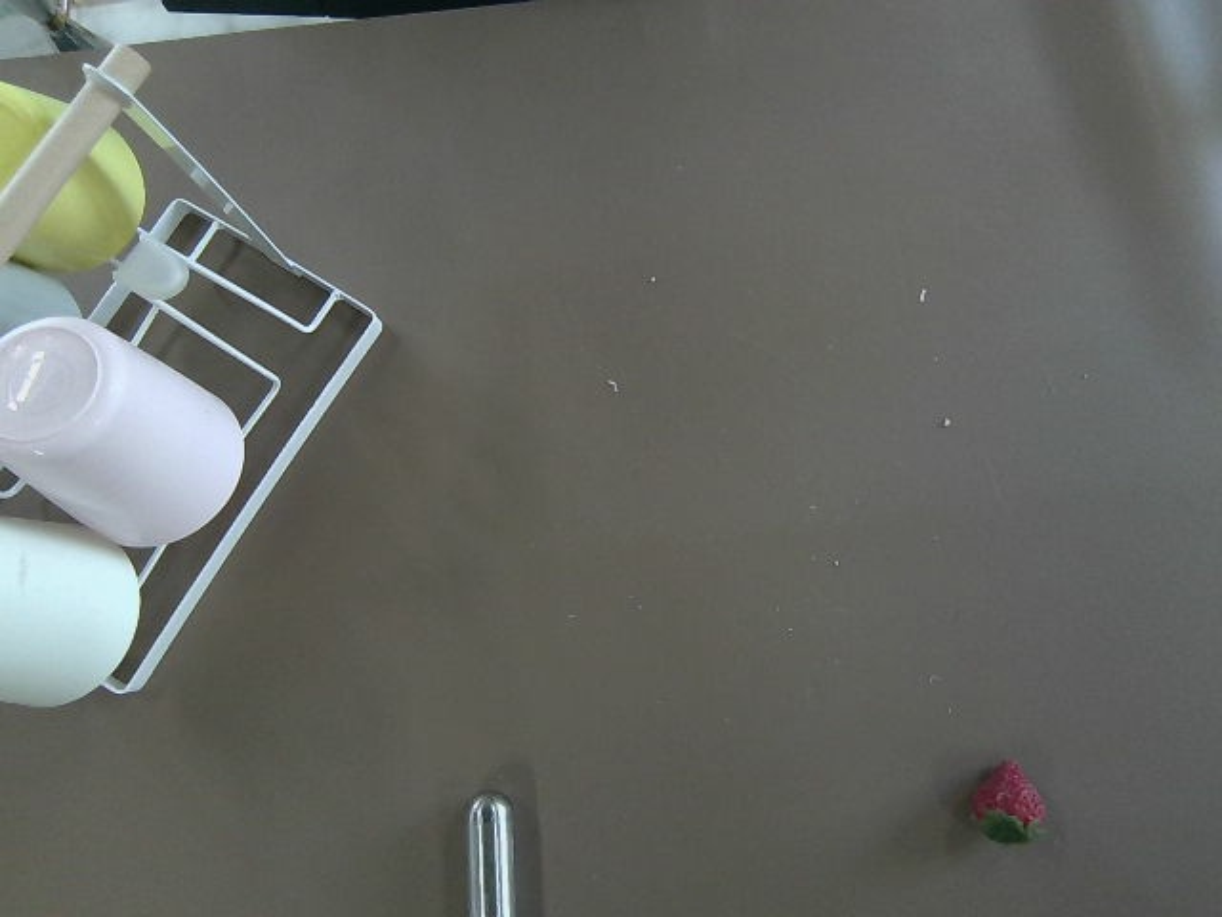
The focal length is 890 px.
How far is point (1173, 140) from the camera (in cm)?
50.0
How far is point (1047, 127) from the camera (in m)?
0.501
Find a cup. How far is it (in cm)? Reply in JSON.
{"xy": [69, 593], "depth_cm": 33.4}
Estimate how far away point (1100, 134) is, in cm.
50.0
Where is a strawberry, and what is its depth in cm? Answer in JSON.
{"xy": [1007, 807], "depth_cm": 41.5}
